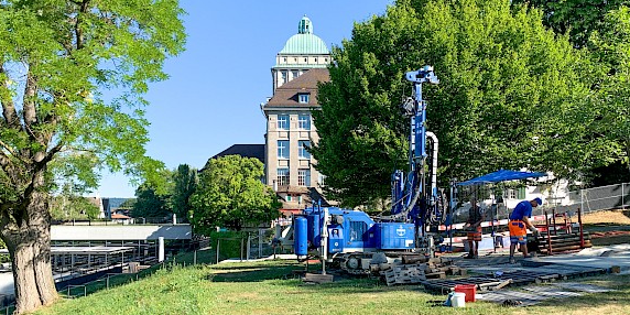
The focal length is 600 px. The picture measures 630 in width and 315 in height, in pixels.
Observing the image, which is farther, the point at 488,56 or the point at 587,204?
the point at 587,204

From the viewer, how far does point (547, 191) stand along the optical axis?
1514 inches

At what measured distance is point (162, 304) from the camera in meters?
13.3

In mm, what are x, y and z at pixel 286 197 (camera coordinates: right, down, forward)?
(-3170, 4543, 67760)

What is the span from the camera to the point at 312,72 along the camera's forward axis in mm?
76523

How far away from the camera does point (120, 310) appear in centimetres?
1436

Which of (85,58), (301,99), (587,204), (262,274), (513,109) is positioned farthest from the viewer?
(301,99)

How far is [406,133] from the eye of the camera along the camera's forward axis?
27.0 metres

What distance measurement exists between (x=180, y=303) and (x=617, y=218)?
30.1 metres

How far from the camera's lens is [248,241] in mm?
30652

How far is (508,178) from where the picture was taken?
69.3ft

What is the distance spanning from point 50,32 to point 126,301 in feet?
25.0

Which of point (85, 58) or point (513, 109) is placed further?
point (513, 109)

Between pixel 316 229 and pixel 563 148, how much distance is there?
14574mm

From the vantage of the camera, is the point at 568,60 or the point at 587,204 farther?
the point at 587,204

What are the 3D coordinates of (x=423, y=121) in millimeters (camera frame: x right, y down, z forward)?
(3542, -1168, 19561)

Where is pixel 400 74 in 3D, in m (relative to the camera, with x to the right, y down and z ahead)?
(3.82, -3.72, 26.83)

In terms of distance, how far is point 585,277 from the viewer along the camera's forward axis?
14217mm

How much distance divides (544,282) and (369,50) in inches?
674

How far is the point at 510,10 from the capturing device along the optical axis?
32.0m

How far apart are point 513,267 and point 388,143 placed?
10791 millimetres

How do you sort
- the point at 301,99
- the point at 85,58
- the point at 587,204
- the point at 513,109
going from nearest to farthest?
the point at 85,58 < the point at 513,109 < the point at 587,204 < the point at 301,99

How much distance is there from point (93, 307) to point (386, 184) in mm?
16151
